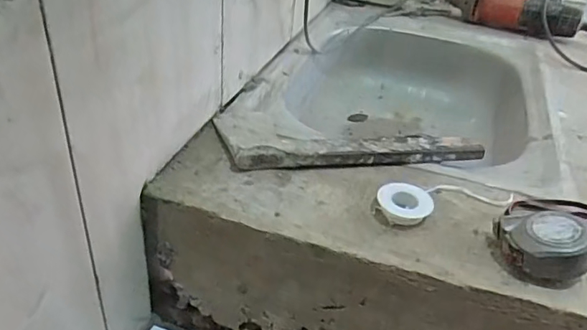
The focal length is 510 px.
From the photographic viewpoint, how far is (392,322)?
44.4 centimetres

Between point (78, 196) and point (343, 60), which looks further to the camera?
point (343, 60)

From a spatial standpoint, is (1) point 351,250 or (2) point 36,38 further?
(1) point 351,250

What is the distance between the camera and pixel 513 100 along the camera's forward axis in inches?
34.35

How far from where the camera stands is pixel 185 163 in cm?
51.3

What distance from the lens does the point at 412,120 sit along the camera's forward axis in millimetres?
897

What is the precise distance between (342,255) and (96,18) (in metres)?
0.262

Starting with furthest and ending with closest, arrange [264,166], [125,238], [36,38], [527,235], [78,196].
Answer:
[264,166], [125,238], [527,235], [78,196], [36,38]

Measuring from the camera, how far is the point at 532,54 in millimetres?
862

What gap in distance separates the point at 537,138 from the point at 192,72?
42.5 cm

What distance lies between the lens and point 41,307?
0.364 meters

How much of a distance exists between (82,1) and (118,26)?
45mm

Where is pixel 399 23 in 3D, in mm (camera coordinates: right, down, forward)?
(199, -266, 948)

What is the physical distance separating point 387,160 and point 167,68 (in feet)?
0.784

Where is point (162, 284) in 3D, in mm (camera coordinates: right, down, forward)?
(-148, 135, 570)

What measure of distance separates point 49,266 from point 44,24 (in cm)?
17.1

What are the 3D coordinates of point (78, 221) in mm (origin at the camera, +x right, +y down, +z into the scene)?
(-161, 42, 380)

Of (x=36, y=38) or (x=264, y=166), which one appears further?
(x=264, y=166)

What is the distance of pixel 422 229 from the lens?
1.503 ft

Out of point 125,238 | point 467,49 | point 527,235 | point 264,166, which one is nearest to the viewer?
point 527,235

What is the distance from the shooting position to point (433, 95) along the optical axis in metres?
0.946

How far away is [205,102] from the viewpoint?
0.555 metres
